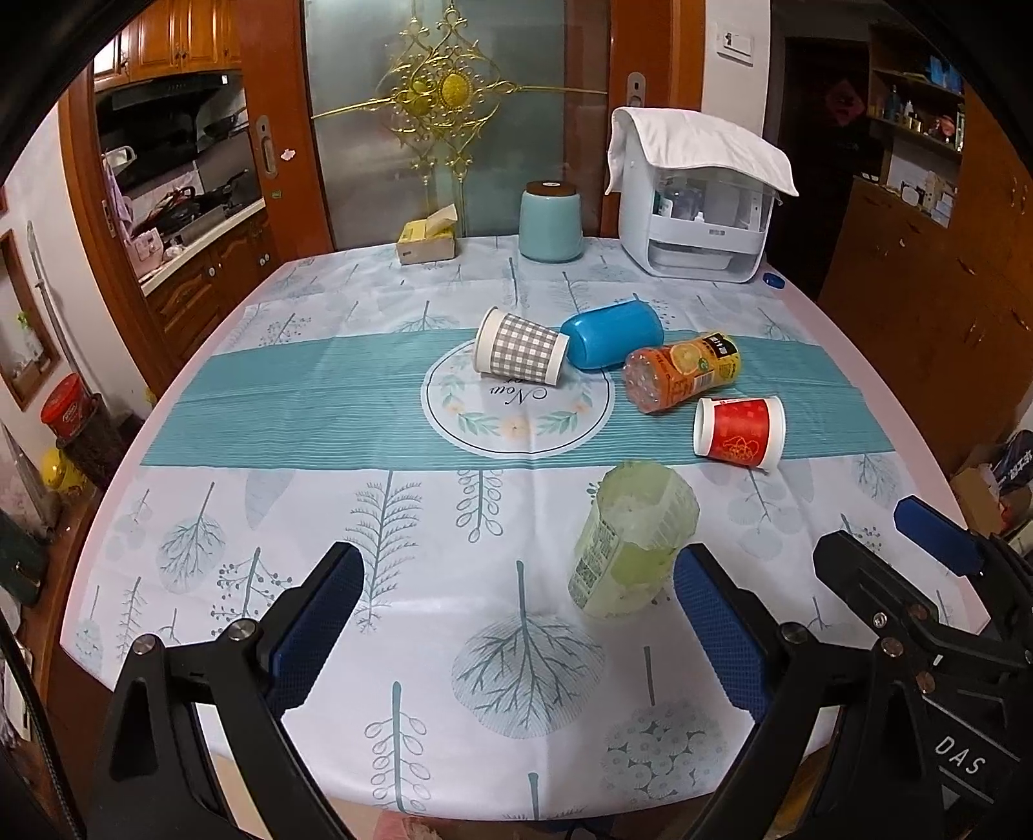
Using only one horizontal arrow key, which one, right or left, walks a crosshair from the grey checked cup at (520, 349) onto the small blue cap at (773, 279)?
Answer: Right.
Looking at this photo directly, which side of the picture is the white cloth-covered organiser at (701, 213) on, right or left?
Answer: Right.
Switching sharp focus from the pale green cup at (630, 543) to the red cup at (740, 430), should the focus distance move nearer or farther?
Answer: Farther.
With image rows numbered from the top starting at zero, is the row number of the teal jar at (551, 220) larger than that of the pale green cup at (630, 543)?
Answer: No.
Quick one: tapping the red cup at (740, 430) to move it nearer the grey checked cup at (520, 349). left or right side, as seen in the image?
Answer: Right.
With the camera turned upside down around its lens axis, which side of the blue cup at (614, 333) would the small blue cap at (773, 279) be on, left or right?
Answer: Left.
